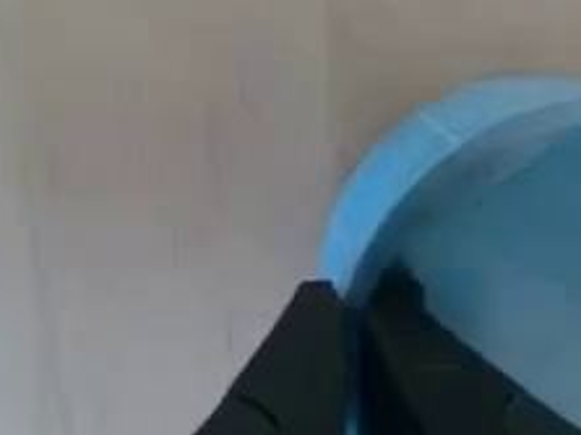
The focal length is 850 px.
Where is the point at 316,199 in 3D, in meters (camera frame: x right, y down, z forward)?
(0.004, -0.003, 0.128)

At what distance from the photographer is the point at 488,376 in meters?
0.082

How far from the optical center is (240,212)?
12.8 cm

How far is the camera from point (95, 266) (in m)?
0.130

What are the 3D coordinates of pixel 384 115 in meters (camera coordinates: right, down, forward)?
(0.014, -0.015, 0.125)

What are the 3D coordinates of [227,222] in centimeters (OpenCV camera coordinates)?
(-1.0, 0.1, 12.8)

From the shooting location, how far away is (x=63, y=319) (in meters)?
0.132

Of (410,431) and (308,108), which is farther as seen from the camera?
(308,108)

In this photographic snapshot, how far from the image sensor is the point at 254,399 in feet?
0.248

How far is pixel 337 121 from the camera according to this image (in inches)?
4.92

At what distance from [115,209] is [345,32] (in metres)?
0.043

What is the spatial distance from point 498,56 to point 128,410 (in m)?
0.079

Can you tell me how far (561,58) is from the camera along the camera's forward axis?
0.123 m

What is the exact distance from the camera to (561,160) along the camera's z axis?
4.60 inches

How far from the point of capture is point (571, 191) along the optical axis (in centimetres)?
11.8

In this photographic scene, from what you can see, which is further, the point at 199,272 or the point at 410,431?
the point at 199,272

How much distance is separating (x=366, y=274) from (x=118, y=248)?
0.041 metres

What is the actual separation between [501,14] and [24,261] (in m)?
0.080

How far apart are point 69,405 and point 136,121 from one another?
4.7 cm
